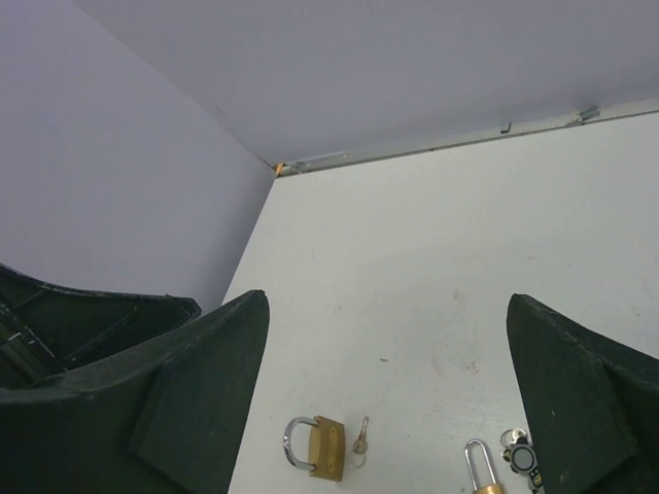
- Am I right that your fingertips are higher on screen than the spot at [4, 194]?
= no
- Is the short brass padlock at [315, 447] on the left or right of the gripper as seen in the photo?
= left
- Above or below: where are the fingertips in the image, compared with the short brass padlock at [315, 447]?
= above
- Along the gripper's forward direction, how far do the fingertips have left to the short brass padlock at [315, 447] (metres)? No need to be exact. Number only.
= 0.07
